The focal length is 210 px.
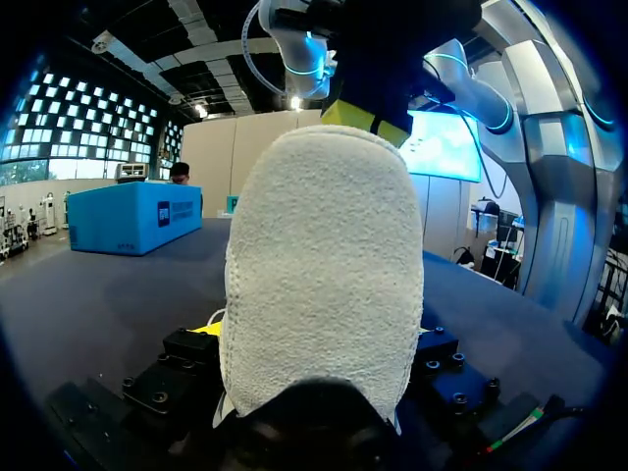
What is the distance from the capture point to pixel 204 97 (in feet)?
13.310

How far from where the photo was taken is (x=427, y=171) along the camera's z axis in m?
1.603

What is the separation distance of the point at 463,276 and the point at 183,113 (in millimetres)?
6754

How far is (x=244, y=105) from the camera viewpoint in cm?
458.6

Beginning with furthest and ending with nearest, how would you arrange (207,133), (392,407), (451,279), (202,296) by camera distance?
(207,133), (451,279), (202,296), (392,407)

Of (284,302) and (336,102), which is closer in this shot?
(284,302)

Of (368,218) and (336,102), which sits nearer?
(368,218)

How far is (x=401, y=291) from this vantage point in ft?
0.160

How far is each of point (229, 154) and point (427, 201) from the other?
248.1 cm

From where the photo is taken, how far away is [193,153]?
7.191 feet

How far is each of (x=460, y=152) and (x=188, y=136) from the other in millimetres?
3126

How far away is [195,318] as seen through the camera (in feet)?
0.530

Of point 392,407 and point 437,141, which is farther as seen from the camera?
point 437,141

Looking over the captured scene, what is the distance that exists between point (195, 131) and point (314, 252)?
294.4 cm

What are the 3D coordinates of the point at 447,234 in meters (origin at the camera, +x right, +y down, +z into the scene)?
(1.770, -0.082, 2.292)

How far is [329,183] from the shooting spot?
49 millimetres

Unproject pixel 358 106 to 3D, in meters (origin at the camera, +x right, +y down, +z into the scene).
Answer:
(0.022, -0.065, 0.083)

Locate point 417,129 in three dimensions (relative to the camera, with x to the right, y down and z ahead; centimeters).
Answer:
(98.9, -104.5, 156.3)

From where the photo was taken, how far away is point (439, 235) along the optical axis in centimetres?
231.4

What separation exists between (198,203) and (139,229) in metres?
0.337

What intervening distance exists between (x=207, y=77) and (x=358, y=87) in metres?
5.620

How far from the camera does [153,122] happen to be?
3719 mm

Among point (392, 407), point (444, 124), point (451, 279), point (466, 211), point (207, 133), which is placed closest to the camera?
point (392, 407)
